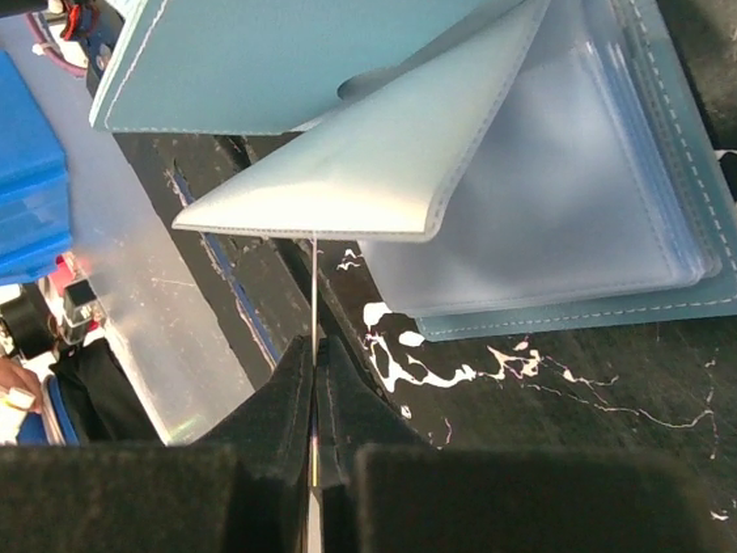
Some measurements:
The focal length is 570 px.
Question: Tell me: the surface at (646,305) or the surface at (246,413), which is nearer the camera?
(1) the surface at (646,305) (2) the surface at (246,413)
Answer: (2)

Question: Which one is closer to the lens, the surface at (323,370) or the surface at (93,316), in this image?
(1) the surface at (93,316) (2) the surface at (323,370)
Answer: (2)

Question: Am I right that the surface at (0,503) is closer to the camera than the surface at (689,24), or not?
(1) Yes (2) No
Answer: (1)

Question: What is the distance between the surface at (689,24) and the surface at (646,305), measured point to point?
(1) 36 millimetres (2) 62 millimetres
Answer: (2)

